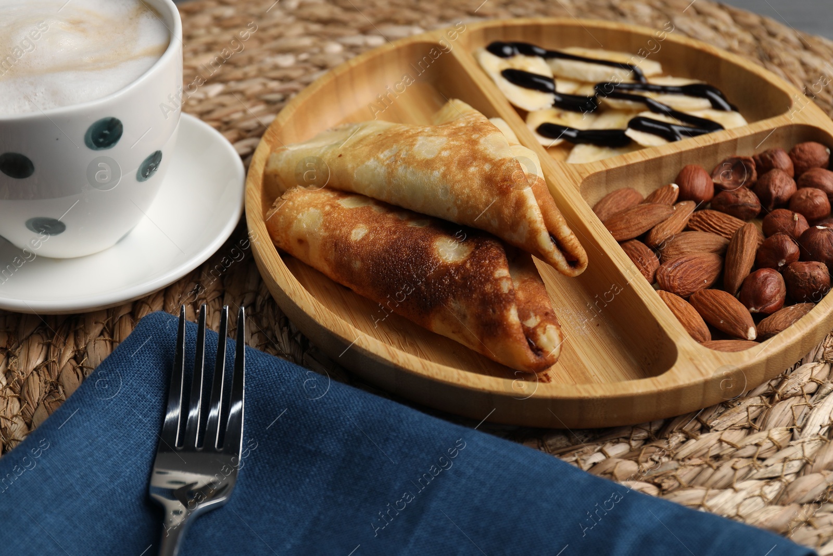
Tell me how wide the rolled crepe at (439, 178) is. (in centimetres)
About 3.6 cm
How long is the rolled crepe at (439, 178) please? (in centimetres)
About 10.0 cm
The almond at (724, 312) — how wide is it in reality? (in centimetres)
About 1.1 cm
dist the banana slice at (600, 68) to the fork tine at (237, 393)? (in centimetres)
About 19.9 cm
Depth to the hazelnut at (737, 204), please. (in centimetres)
About 36.7 cm
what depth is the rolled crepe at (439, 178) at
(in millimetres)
About 342 mm
